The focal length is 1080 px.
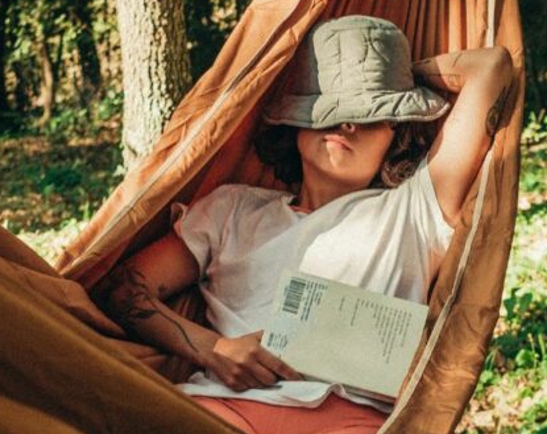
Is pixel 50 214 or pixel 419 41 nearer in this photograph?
pixel 419 41

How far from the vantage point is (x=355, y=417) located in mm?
1989

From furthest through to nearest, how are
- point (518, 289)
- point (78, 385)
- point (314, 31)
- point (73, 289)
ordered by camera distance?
point (518, 289) → point (314, 31) → point (73, 289) → point (78, 385)

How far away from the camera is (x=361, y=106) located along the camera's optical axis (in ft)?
7.35

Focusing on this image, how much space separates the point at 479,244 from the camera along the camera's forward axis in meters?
2.06

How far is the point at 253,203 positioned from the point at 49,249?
2.79 metres

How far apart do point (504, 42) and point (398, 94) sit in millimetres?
332

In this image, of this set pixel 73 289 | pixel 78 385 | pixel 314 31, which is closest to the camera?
pixel 78 385

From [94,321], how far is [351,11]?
1.03 meters

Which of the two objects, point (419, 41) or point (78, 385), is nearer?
point (78, 385)

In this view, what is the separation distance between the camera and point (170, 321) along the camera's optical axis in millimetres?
2158

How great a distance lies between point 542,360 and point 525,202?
1720 mm

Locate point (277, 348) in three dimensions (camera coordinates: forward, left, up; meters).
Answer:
(2.09, -0.01, -0.25)

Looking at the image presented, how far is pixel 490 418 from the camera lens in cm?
292

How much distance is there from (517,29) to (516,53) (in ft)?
0.28

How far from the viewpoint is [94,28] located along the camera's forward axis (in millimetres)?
9276

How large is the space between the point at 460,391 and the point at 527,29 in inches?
238

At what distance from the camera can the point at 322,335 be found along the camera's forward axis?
204 cm

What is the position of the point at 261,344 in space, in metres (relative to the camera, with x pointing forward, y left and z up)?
(2.10, 0.02, -0.25)

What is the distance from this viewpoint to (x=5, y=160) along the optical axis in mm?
7947

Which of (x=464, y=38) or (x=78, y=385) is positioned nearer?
(x=78, y=385)

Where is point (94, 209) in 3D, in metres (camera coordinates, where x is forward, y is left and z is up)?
(5.85, 0.96, 0.04)

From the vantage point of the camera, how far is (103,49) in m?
9.44
